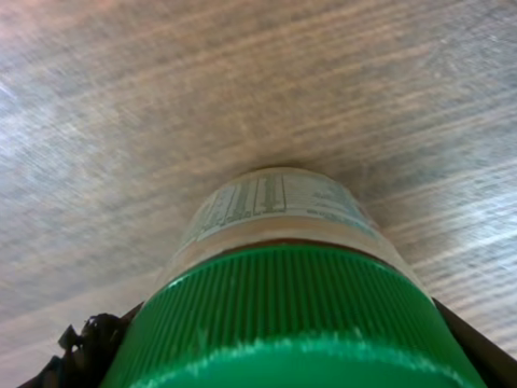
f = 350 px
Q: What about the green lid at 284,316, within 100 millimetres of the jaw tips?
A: yes
